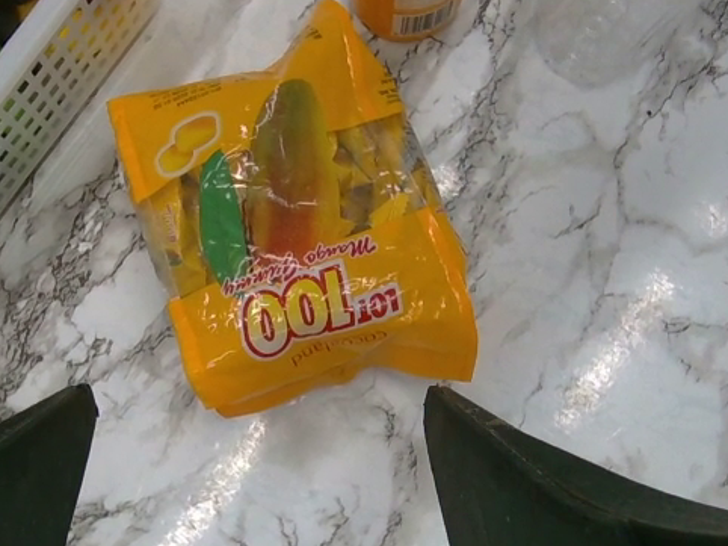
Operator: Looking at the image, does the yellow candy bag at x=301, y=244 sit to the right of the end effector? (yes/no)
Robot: Yes.
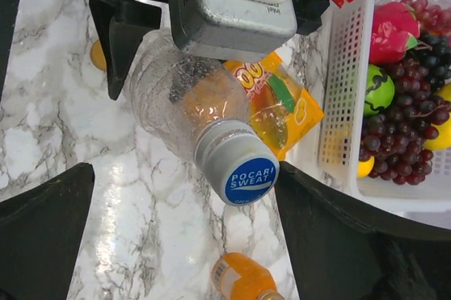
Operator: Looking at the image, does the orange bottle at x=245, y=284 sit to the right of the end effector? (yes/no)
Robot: Yes.
